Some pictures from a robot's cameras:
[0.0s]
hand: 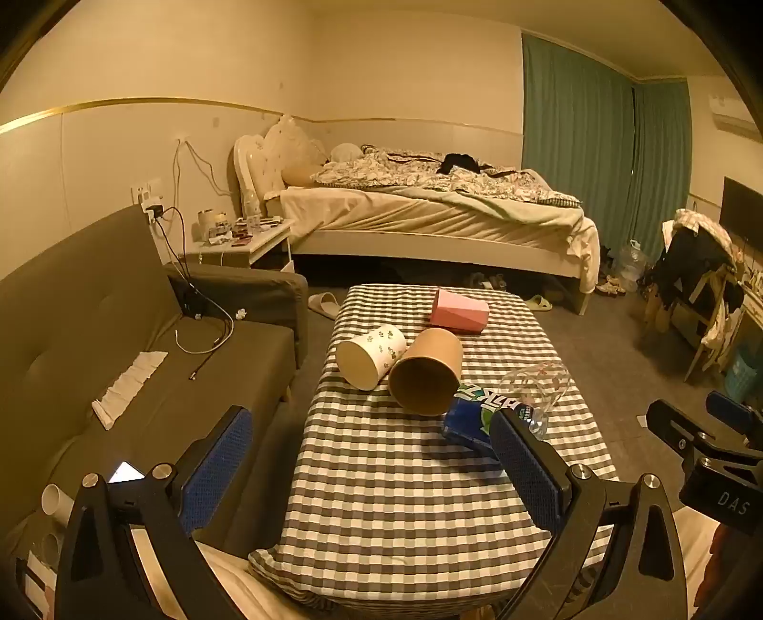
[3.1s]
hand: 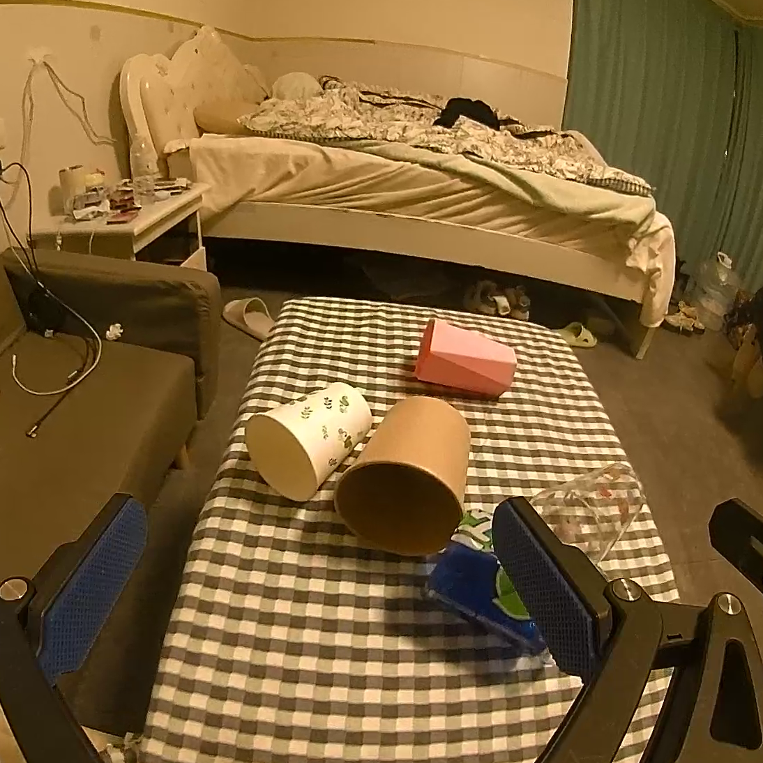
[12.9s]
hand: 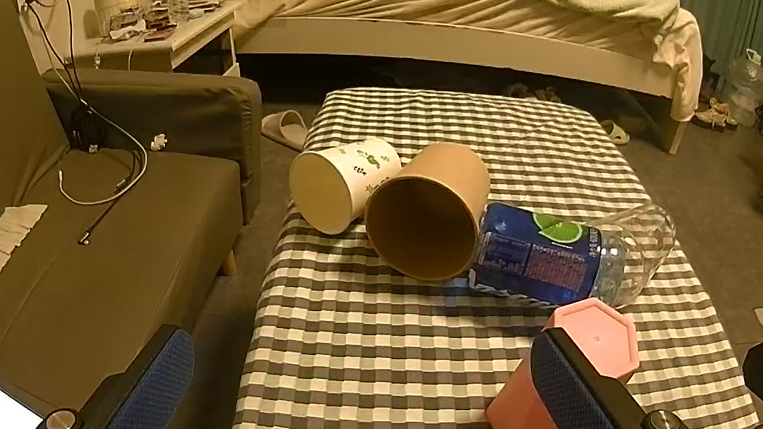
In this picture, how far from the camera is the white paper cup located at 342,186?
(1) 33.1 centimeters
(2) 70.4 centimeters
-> (1) 33.1 centimeters
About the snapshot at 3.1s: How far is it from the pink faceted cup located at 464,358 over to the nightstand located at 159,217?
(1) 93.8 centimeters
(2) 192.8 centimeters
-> (1) 93.8 centimeters
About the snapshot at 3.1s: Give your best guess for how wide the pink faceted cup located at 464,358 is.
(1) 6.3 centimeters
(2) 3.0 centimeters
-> (1) 6.3 centimeters
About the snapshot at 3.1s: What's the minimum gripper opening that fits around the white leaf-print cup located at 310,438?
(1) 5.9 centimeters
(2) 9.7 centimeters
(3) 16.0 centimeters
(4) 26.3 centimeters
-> (1) 5.9 centimeters
